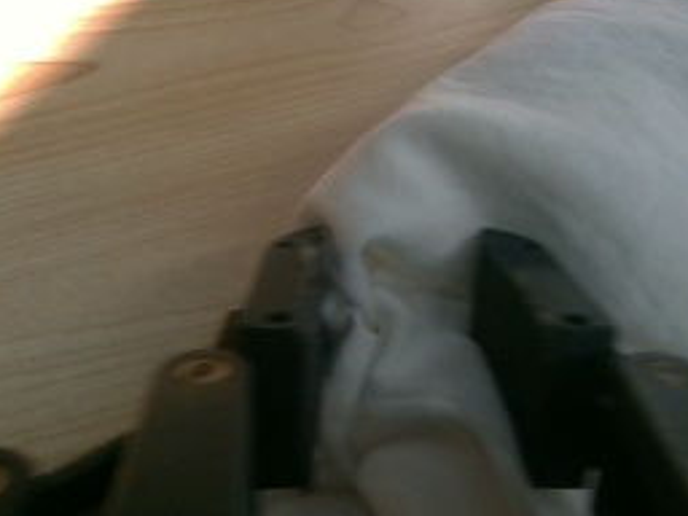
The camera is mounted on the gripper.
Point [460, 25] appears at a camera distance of 0.16 m.
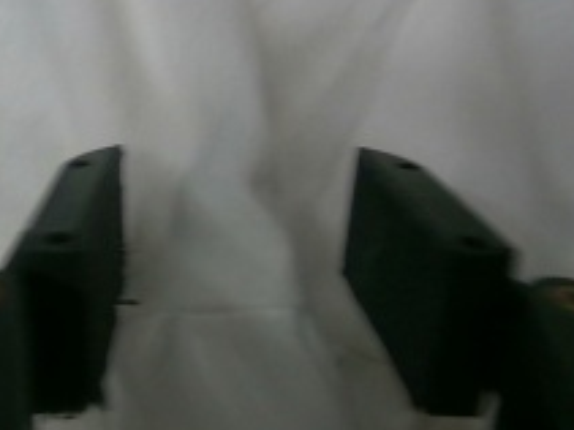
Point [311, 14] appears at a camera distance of 0.13 m.
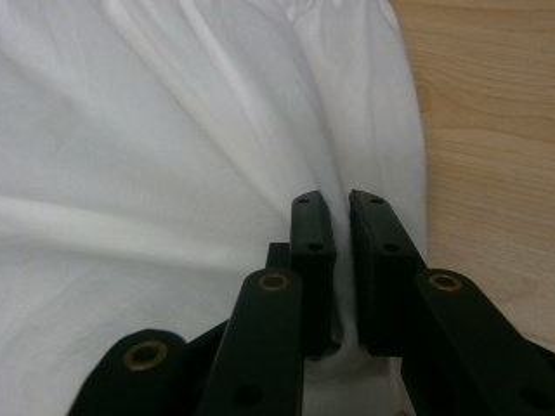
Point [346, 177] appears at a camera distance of 0.11 m.
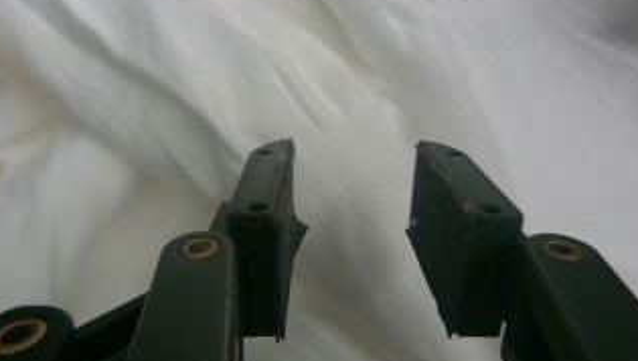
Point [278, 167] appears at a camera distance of 0.09 m.
